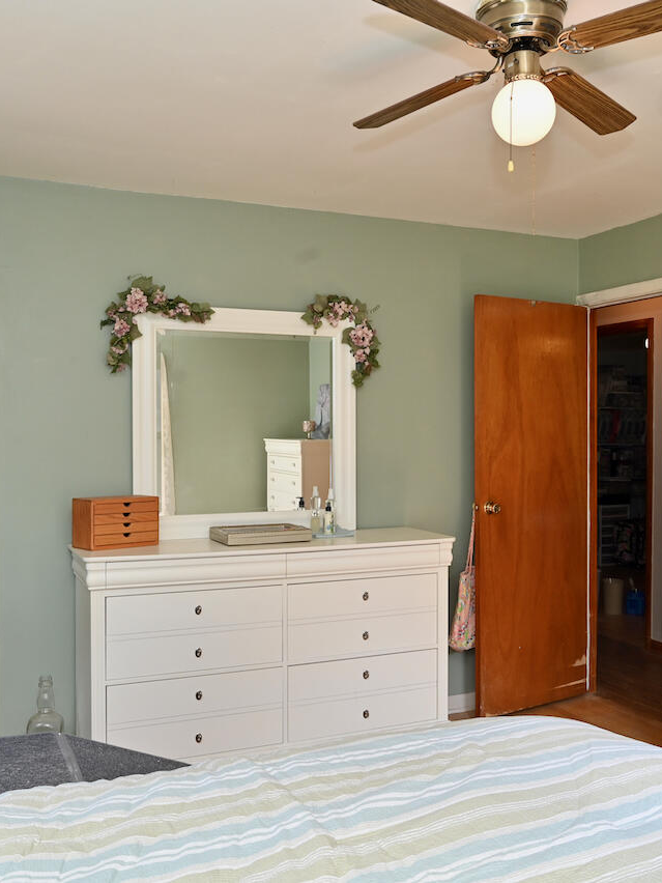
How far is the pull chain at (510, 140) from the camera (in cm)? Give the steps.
Edge pixels: (510, 84), (511, 172)
Real span ≈ 20.5 cm
Apparent span = √((511 − 510)² + (172 − 84)²) = 88 px
Focal length ≈ 880 px
Depth = focal length × real span ÷ apparent span = 880 × 20.5 ÷ 88 = 205.0 cm
